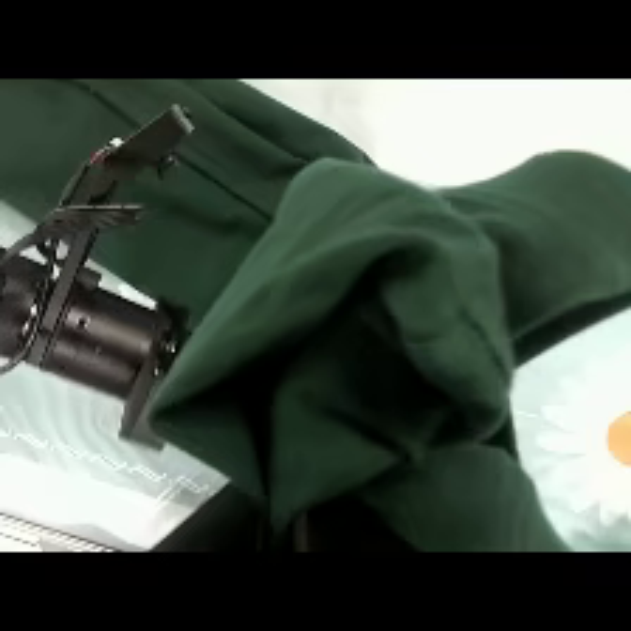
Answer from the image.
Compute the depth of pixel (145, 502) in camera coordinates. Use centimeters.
Depth: 51.9 cm.
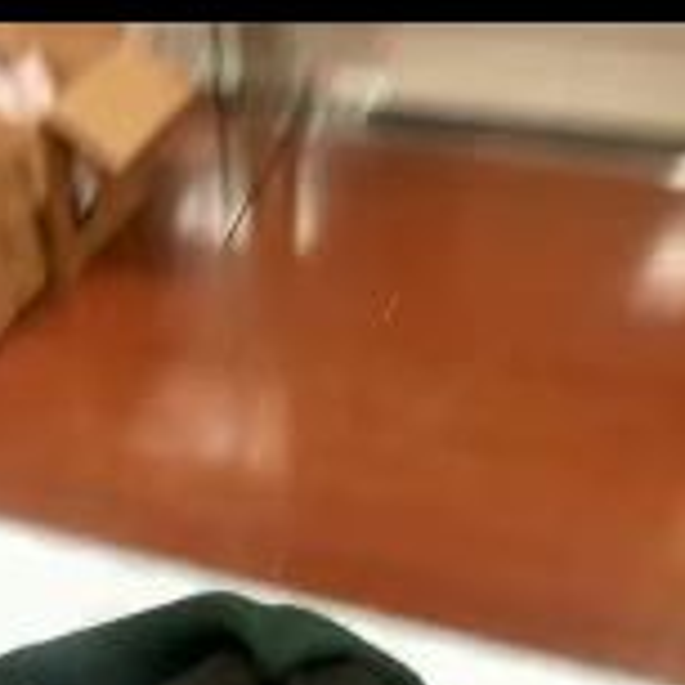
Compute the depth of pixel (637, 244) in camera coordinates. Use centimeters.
Depth: 135.1 cm.
